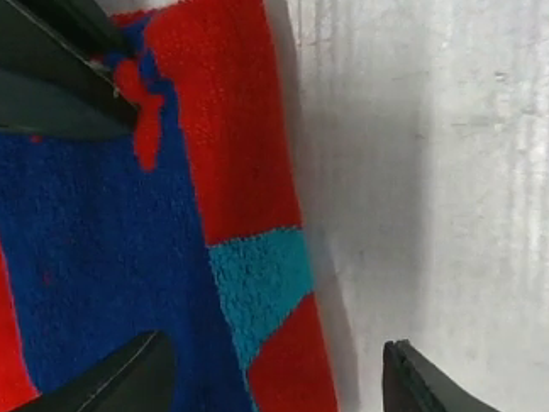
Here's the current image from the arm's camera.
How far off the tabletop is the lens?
It's 176 mm up.
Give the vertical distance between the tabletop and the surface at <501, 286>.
Its height is 0 mm.
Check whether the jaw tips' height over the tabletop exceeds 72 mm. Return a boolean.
false
